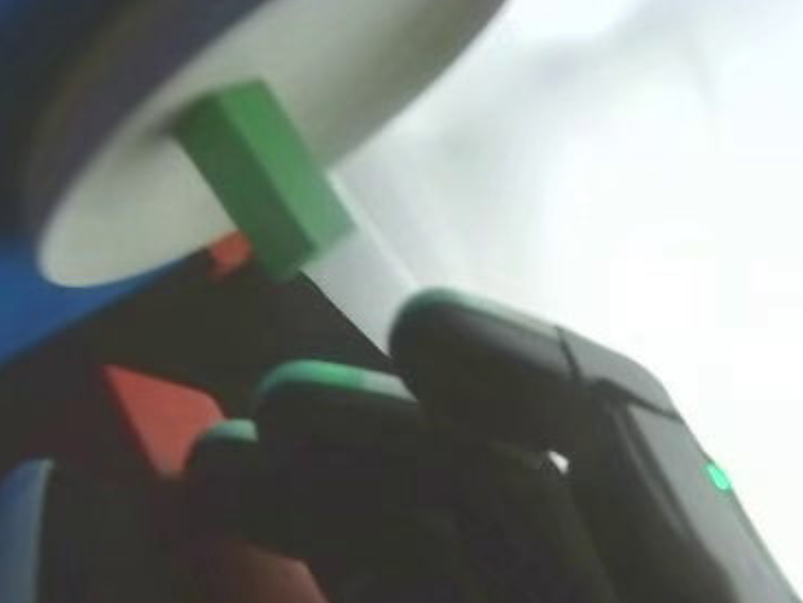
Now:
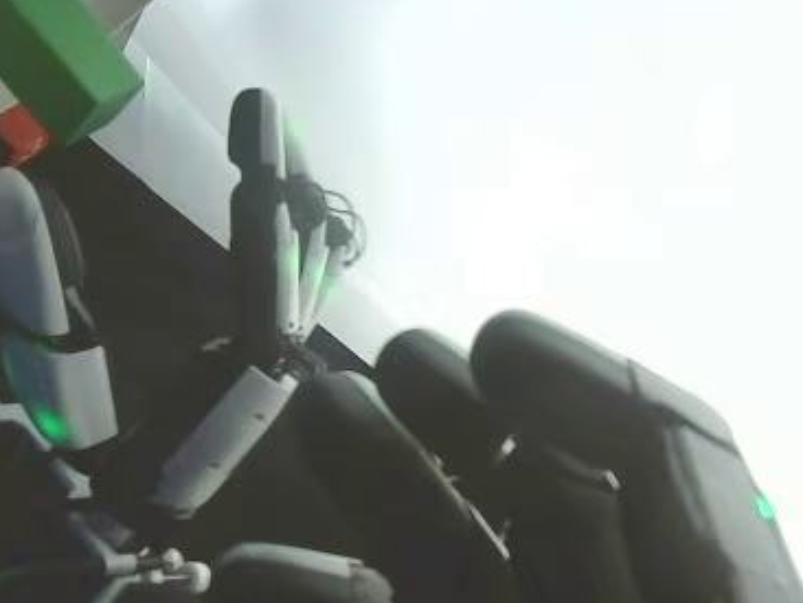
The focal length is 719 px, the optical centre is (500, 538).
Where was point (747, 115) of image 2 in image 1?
out of view
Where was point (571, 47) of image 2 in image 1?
[750, 203]
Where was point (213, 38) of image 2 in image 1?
[403, 168]
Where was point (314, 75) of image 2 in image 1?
[492, 208]
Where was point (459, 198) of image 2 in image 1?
[614, 327]
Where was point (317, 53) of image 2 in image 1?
[497, 189]
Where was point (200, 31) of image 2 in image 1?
[392, 162]
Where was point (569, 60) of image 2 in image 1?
[746, 214]
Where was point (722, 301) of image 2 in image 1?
out of view
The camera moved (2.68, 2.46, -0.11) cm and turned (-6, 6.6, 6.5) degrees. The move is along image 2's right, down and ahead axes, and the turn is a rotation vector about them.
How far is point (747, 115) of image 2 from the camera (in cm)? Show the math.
Match in image 1: out of view, so can't triangulate
Depth by eye ≈ 34.4 cm
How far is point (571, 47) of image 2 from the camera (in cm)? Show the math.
Match in image 1: (750, 203)
Lens distortion: small
Without the rotation = (750, 203) rotated by (6, -6.6, -6.5) degrees = (628, 96)
Shift in x = 628 - 571 = 57 px
Pixels from centre = 628 - 500 = 128 px
Depth = (focal length × move right - pixels from centre × move ahead) / shift = (719 × 2.68 - 128 × (-0.11)) / 57 = (1926.92 - (-14.08)) / 57 = 1941 / 57 = 34.1 cm
